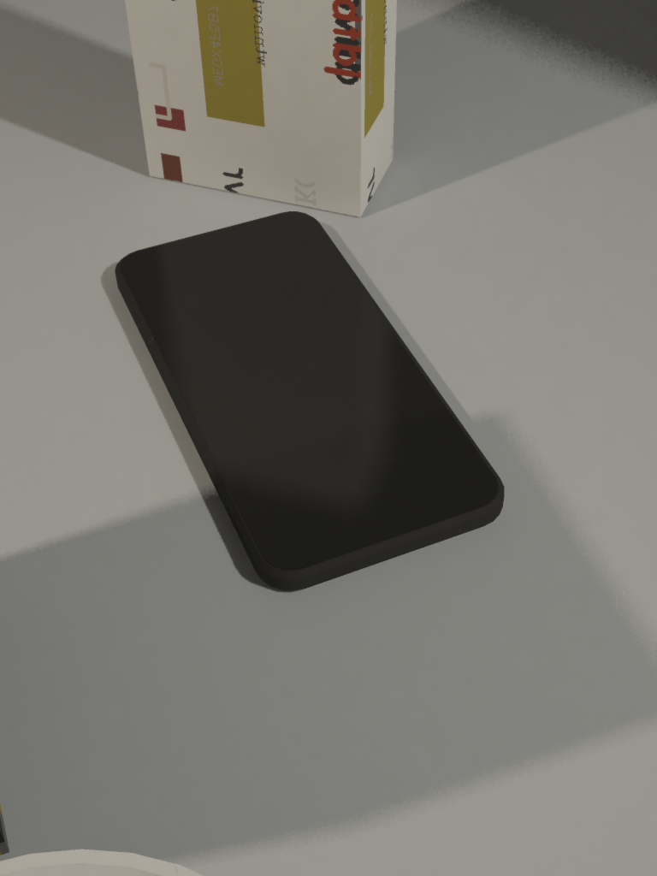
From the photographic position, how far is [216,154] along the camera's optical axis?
0.46m

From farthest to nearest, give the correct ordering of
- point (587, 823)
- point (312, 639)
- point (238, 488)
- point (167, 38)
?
point (167, 38) > point (238, 488) > point (312, 639) > point (587, 823)

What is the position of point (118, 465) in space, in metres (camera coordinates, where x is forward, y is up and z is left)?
(0.370, -0.008, 0.063)

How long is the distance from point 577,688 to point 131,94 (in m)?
0.32

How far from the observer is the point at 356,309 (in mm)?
406

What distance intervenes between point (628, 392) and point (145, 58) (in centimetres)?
20.4

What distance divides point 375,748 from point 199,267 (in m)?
0.19

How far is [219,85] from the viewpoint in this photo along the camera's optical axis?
434mm

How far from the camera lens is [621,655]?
320 millimetres

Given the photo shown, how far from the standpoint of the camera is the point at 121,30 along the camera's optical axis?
55.5cm

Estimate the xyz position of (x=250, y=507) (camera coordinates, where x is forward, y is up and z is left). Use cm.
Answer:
(34.7, -2.0, 2.2)

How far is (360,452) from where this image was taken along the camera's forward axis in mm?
361

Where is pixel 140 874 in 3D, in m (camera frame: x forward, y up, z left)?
(0.255, -0.090, 0.039)

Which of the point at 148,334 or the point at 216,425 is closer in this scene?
the point at 216,425

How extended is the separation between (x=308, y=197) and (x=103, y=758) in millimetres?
231

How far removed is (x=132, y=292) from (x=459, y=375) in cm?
11.3

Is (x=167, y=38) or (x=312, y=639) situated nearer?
(x=312, y=639)

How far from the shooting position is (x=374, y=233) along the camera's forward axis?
17.63 inches

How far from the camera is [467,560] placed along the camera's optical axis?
34.3 centimetres

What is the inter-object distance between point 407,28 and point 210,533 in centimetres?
29.9

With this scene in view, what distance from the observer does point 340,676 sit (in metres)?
0.32

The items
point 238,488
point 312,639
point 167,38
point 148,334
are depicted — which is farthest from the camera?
point 167,38
